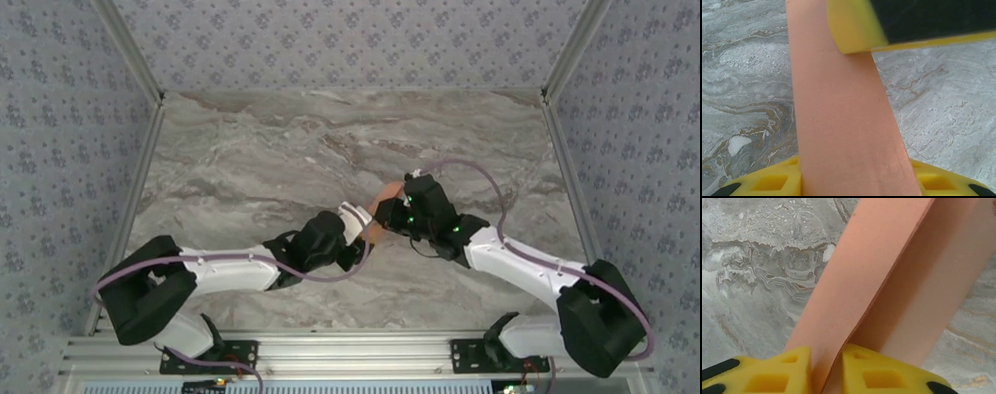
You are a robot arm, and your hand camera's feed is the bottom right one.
To be in line with the paper box @ x=891, y=231, the fingertips should slide 2.0 cm to the right.
